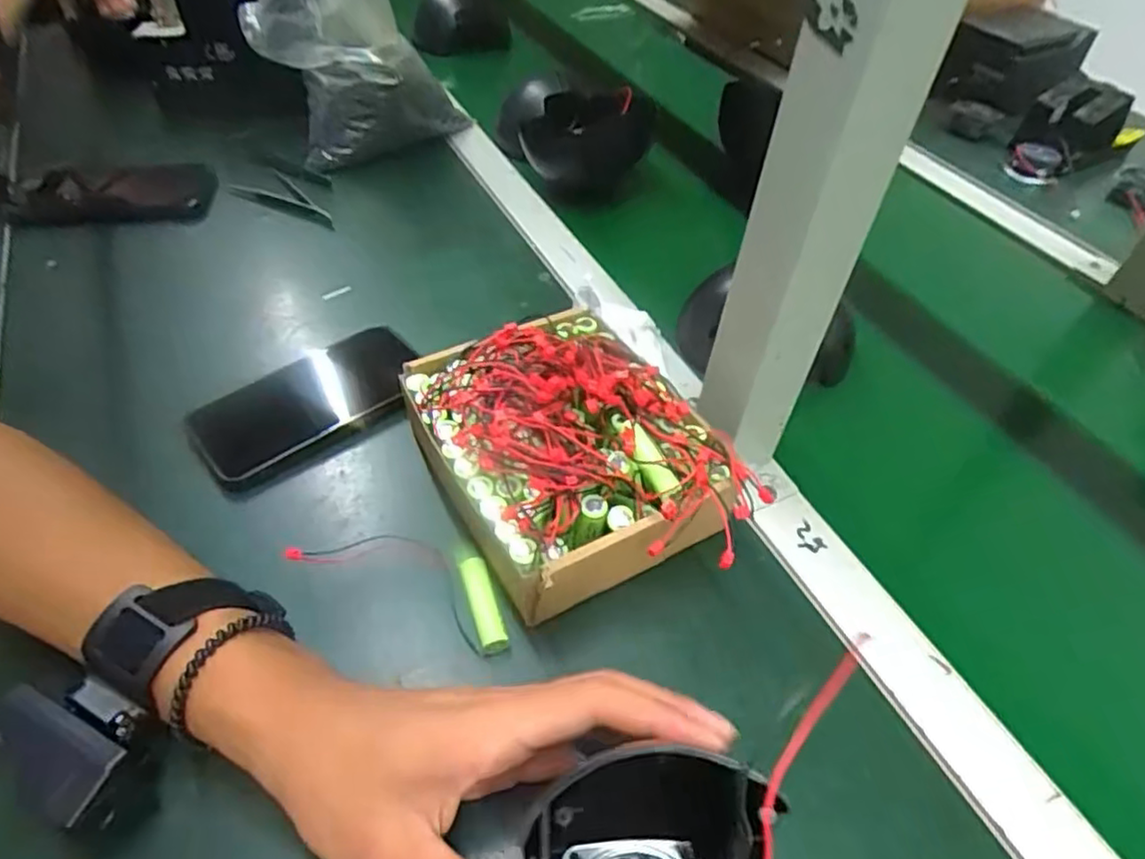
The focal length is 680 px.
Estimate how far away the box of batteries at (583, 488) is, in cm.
39.0
